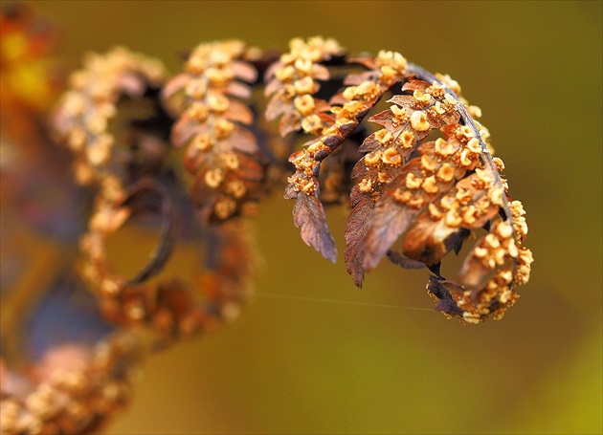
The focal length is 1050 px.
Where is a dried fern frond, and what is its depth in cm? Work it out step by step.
Pixel: (414, 187)
Edge pixels: (326, 75), (506, 306)
Size in the image = √((506 − 326)² + (306 − 75)²) = 293 px
Physical size ≈ 3.6 cm
Depth = focal length × physical size ÷ size in the image = 1050 × 3.6 ÷ 293 = 12.9 cm
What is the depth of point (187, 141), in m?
0.154
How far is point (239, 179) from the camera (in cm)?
15.2
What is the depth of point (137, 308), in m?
0.175
